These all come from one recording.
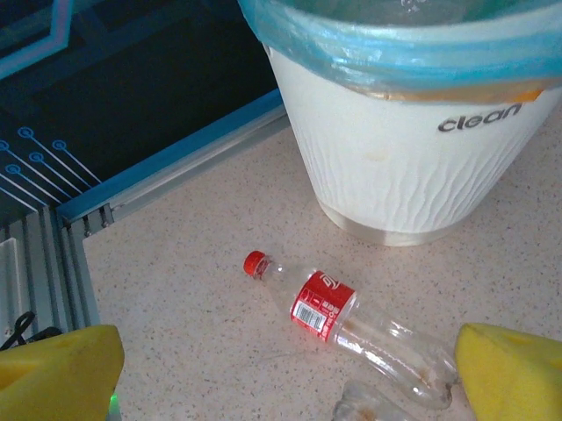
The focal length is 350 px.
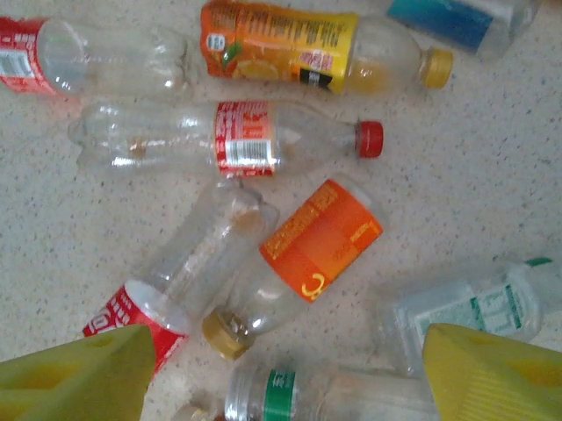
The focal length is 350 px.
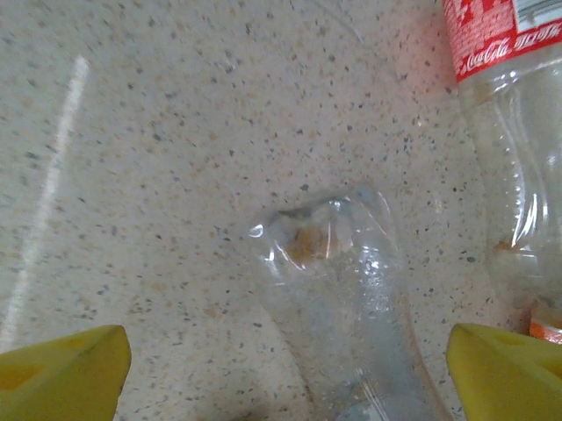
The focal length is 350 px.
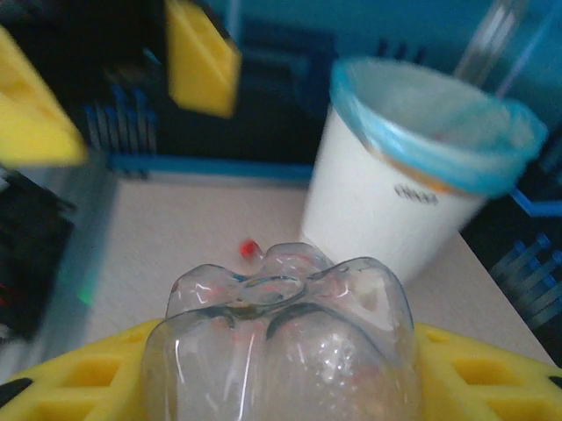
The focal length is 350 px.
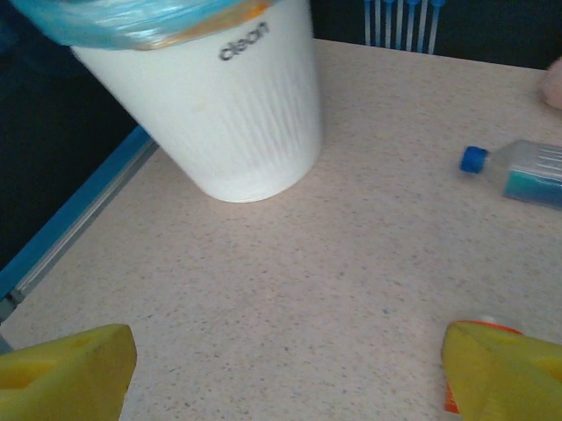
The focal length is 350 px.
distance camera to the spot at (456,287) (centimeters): 36.5
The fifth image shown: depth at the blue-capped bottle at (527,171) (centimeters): 36.1
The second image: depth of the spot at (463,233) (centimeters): 28.9
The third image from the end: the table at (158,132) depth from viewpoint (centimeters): 16.0
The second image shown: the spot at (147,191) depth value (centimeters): 31.2
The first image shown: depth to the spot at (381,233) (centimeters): 38.1
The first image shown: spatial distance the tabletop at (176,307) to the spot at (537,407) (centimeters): 41.9
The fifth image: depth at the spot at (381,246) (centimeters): 41.0
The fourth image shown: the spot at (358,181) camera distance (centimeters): 42.8
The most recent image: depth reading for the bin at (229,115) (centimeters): 34.5
